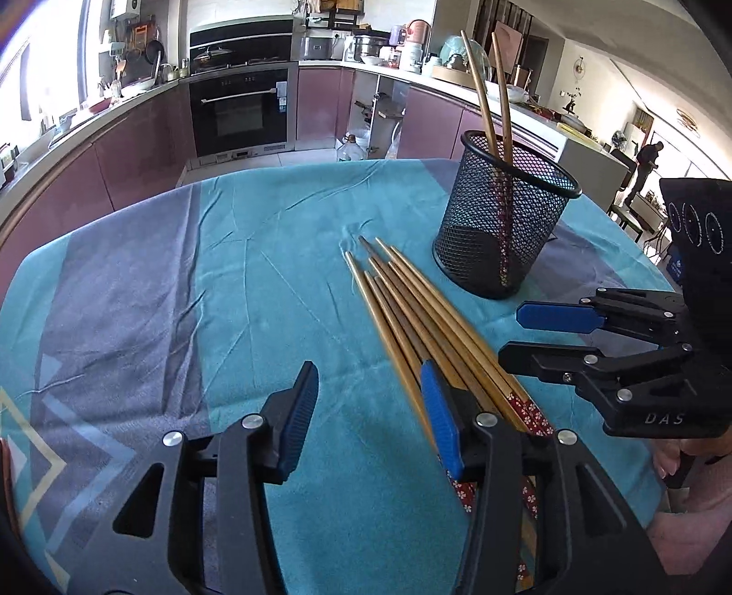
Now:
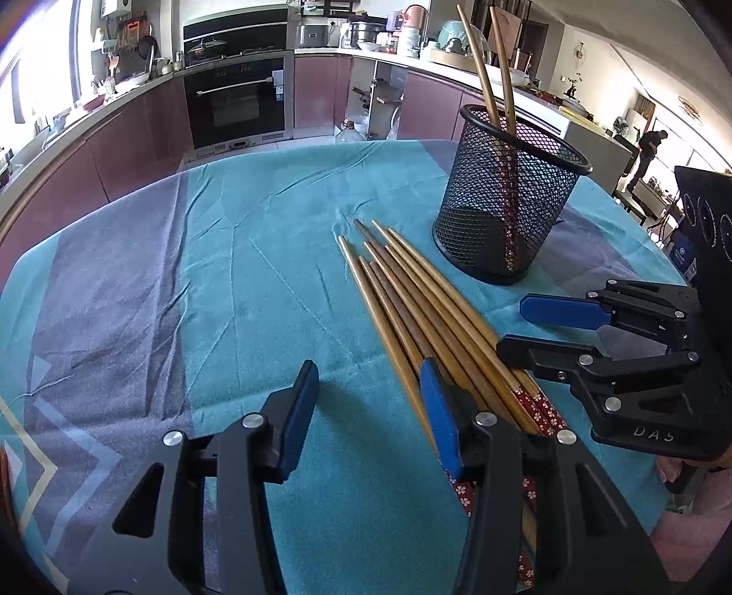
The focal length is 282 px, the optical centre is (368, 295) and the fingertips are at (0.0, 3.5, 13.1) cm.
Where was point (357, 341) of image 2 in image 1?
[364, 350]
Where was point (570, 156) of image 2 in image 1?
[562, 180]
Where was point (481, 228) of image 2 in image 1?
[478, 247]
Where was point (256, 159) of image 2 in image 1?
[265, 175]
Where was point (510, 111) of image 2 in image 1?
[507, 136]
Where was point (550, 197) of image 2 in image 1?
[541, 219]
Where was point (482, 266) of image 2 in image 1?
[478, 281]
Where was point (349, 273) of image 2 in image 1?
[355, 287]
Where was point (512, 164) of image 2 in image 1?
[507, 189]
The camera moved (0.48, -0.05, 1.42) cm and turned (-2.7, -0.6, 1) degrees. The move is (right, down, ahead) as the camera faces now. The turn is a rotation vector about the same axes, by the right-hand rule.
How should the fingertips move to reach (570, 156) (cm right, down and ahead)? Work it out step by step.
Same point in image 1: (562, 180)
Lens distortion: too large to triangulate
Estimated depth ≈ 13.3 cm
Right of the camera ≈ 13.4 cm
Down from the camera ≈ -9.1 cm
Offset = (right, down, depth) - fingertips = (13.4, -9.1, 13.3) - (0.0, 3.5, 13.1) = (13.4, -12.6, 0.2) cm
Between the fingers? no
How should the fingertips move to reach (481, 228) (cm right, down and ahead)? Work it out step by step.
Same point in image 1: (478, 247)
Lens distortion: small
Corrected for the turn = (478, 247) rotated by (2.7, 0.6, -1) degrees = (481, 231)
Disparity in y = 231 - 228 = 3 px, too small to triangulate
Estimated depth ≈ 15.5 cm
Right of the camera ≈ 6.7 cm
Down from the camera ≈ -4.0 cm
Offset = (right, down, depth) - fingertips = (6.7, -4.0, 15.5) - (0.0, 3.5, 13.1) = (6.7, -7.5, 2.4) cm
Between the fingers? no
